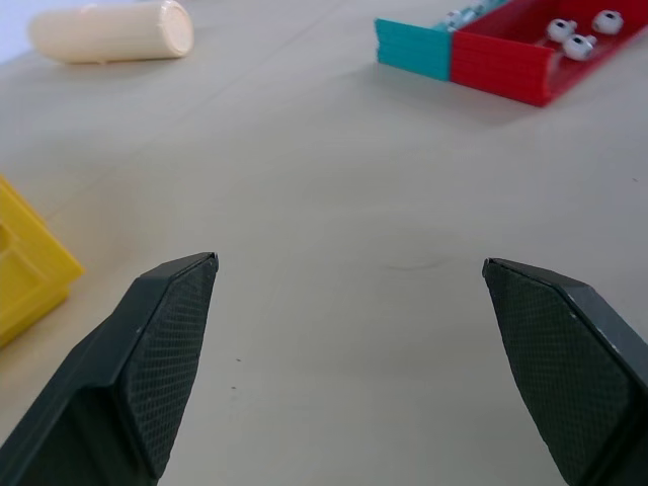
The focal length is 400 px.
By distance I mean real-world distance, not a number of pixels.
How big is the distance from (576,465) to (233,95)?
1.237 ft

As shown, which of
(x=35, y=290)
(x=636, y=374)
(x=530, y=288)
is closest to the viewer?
(x=636, y=374)

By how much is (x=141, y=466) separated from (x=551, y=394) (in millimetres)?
72

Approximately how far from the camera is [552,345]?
72 millimetres

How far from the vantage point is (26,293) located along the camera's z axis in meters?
0.17

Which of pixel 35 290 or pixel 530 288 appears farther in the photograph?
pixel 35 290

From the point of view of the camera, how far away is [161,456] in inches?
2.62

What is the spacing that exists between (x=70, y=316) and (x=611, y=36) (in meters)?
0.42

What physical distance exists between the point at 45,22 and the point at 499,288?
0.63 meters

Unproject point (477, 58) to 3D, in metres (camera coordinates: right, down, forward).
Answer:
(0.110, -0.133, 0.282)

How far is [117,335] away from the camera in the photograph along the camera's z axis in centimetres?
6.3

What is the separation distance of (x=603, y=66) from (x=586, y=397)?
29.6cm

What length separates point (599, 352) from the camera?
0.06 meters

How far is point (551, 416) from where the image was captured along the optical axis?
0.07 m

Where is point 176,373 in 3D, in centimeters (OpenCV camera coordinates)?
(-2.7, 2.4, 7.3)

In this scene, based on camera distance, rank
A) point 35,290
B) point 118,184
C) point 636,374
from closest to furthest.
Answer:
point 636,374
point 35,290
point 118,184

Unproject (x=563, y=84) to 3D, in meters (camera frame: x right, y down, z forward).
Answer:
(0.158, -0.105, 0.258)

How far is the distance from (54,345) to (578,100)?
0.33m

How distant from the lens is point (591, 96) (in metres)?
0.25

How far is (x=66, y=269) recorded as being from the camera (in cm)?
18.3

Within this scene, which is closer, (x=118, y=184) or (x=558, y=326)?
(x=558, y=326)

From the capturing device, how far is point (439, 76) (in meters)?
0.31

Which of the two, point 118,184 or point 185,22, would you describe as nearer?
point 118,184
